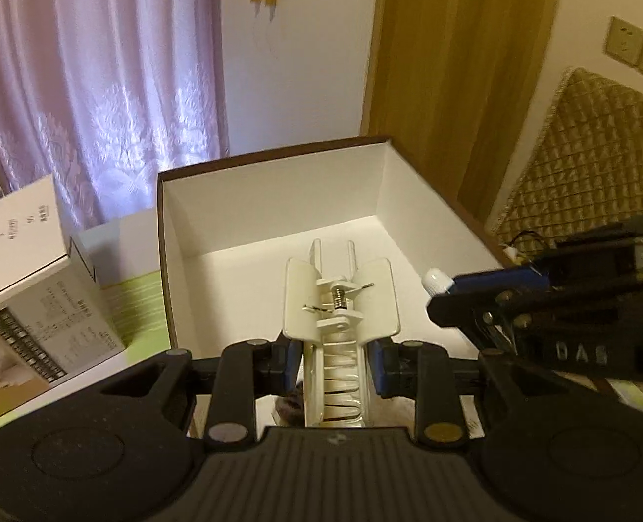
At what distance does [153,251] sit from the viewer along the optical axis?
405 millimetres

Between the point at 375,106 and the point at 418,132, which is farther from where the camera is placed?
the point at 418,132

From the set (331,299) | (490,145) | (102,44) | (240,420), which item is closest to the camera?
(240,420)

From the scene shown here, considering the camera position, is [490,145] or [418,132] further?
[490,145]

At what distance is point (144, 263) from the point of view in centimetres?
39.1

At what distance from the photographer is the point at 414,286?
39.0 centimetres

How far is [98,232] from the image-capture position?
41.7 centimetres

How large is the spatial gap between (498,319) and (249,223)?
0.299 m

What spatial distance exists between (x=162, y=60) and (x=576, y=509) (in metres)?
1.324

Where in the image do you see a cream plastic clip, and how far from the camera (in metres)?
[341,304], 0.136 metres

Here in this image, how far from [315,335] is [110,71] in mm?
1244

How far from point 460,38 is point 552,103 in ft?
0.982

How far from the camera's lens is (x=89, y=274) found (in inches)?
12.08

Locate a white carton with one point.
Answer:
[22, 279]

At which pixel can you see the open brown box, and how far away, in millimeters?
[274, 200], 385 millimeters

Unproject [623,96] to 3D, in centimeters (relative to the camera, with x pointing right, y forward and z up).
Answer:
(59.2, 48.5, 31.3)

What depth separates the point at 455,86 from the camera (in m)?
0.578

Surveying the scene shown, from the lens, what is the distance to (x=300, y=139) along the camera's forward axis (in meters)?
0.769

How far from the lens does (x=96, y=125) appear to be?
1047 mm

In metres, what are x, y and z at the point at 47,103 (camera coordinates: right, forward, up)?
(-0.909, 0.877, 0.494)
